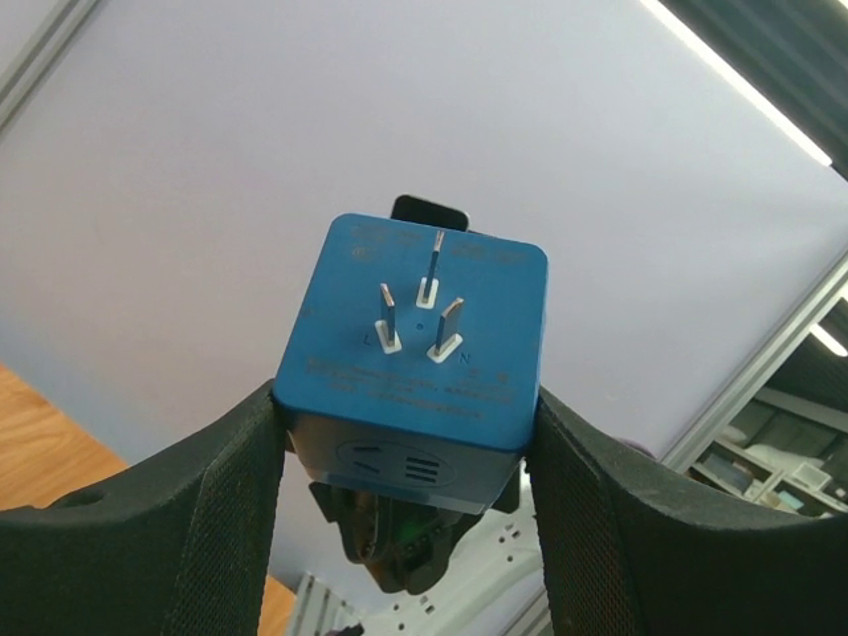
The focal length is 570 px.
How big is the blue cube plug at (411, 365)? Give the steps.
Actual size ≈ 7.4 cm
Opposite edges: (385, 495), (440, 230)
Apparent size = √((440 − 385)² + (495 − 230)²) = 271 px
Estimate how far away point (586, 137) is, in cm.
78.0
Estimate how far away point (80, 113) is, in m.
0.78
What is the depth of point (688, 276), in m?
0.79
